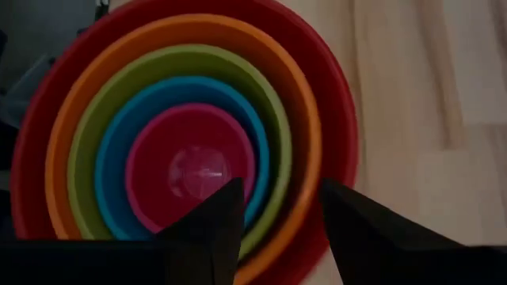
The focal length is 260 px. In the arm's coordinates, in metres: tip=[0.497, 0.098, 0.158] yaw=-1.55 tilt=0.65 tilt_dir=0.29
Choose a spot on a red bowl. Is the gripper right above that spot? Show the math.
Red bowl: pixel (263, 13)
Going straight down, the gripper lands at: (289, 197)
Offset right in the image ≈ -0.015 m
Offset up in the image ≈ 0.145 m
Image right, in the arm's axes = (cos(yaw), sin(yaw)) = (cos(-1.55), sin(-1.55)) = (0.021, -1.000)
Image up, in the arm's axes = (-sin(yaw), cos(yaw)) = (1.000, 0.021)
Move = offset right × image right + offset up × image up = -0.015 × (0.021, -1.000) + 0.145 × (1.000, 0.021) = (0.145, 0.018) m
New position = tip + move = (0.497, 0.098) + (0.145, 0.018) = (0.642, 0.116) m
Distance to move = √(0.145² + 0.018²) = 0.146 m
Lined up (within 0.02 m)? 0.146 ≥ 0.02, so no
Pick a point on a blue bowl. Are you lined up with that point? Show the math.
Blue bowl: pixel (182, 86)
Going straight down, the gripper lands at: (289, 197)
Offset right in the image ≈ -0.087 m
Offset up in the image ≈ 0.093 m
Image right, in the arm's axes = (cos(yaw), sin(yaw)) = (cos(-1.55), sin(-1.55)) = (0.021, -1.000)
Image up, in the arm's axes = (-sin(yaw), cos(yaw)) = (1.000, 0.021)
Move = offset right × image right + offset up × image up = -0.087 × (0.021, -1.000) + 0.093 × (1.000, 0.021) = (0.091, 0.089) m
New position = tip + move = (0.497, 0.098) + (0.091, 0.089) = (0.588, 0.187) m
Distance to move = √(0.091² + 0.089²) = 0.127 m
Lined up (within 0.02 m)? 0.127 ≥ 0.02, so no
